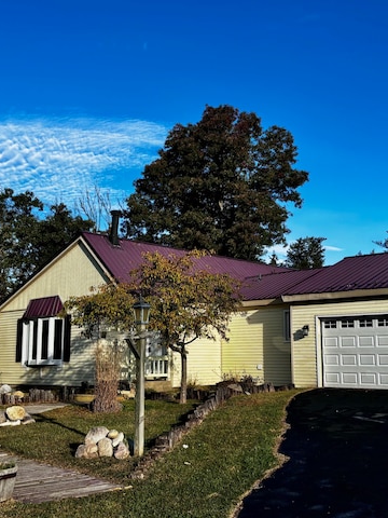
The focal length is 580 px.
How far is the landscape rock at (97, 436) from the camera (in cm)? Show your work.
Endpoints: (84, 443), (106, 427)
Real size ~ 42.4 cm
Size in pixels = sqrt((106 - 84)**2 + (443 - 427)**2) = 27 px
Depth = focal length * real size / size in pixels = 580 * 42.4 / 27 = 910.8 cm
